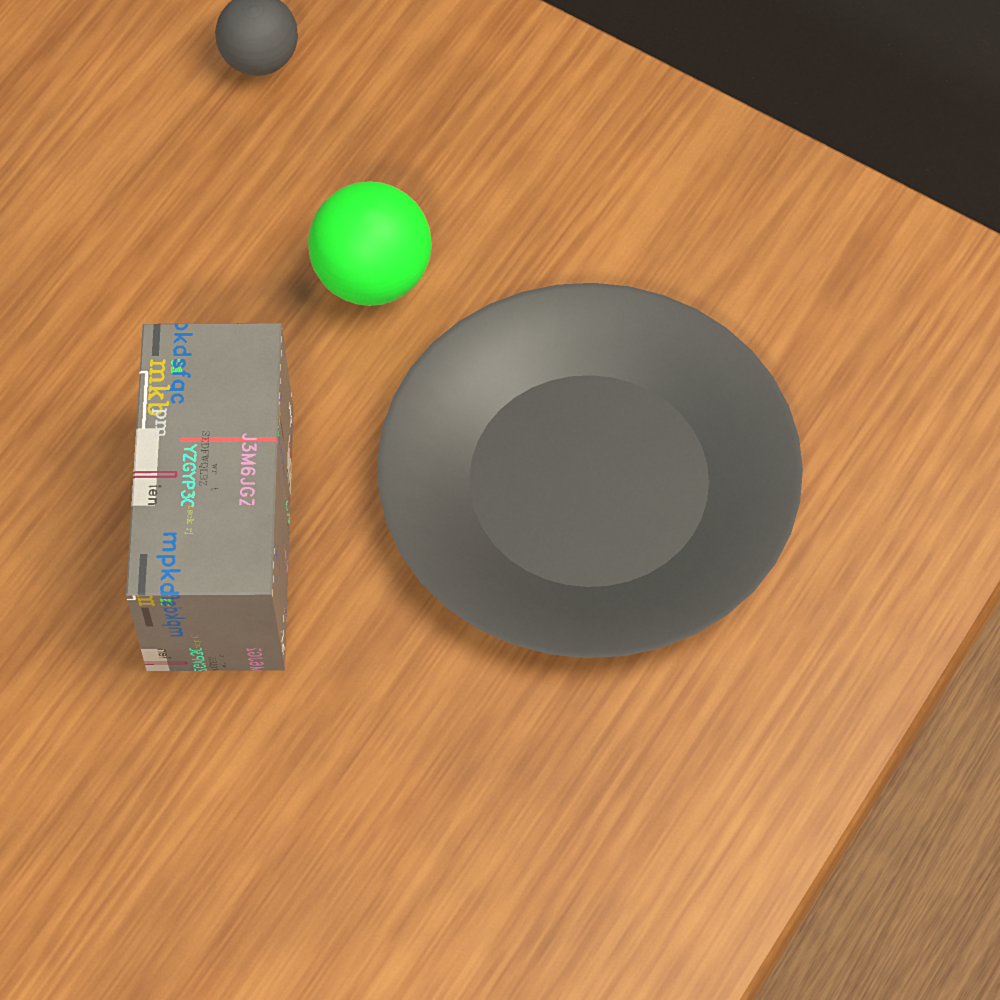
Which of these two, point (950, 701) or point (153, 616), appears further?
point (950, 701)

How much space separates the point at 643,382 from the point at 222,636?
23.4 centimetres

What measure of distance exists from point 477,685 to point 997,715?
0.761 m

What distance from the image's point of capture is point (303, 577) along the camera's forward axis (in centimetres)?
130.0

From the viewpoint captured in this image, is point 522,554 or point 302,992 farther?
point 522,554

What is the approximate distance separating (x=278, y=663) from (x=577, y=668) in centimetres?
13.0

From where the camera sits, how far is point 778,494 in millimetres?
1300

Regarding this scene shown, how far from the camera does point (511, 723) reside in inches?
49.87

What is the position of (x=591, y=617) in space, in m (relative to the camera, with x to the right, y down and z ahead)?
(0.040, 0.051, 1.277)

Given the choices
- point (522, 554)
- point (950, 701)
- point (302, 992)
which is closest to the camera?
point (302, 992)

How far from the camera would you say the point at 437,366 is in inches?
52.38

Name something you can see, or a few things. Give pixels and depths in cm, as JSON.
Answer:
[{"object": "plate", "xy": [589, 470], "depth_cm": 131.9}]

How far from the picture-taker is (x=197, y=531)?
122.3cm

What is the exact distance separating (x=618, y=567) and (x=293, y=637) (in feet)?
0.481

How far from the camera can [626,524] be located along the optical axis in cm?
130.6

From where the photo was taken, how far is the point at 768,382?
1.323 meters

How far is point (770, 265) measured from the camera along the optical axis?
137.4 centimetres

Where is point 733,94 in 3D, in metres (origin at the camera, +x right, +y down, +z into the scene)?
(0.158, -0.274, 1.977)
